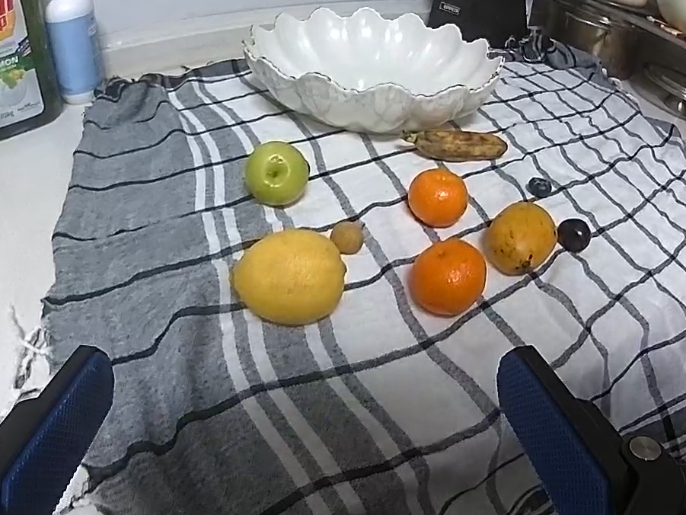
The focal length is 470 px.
- Could a parallel gripper set to 1.1 inches close around the green apple? (yes/no)
- No.
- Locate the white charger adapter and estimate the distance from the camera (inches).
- No white charger adapter in this image.
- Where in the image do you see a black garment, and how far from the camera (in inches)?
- No black garment visible.
- From where this photo was taken, how far away is the checked cloth at (387, 385), in inches?
- ~9.5 inches.
- From this vantage point, how far off is the lemon, in inches?
- ~9.9 inches.
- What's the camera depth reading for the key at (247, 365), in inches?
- Not in this picture.
- Can you see the dark plum? (yes/no)
- Yes.
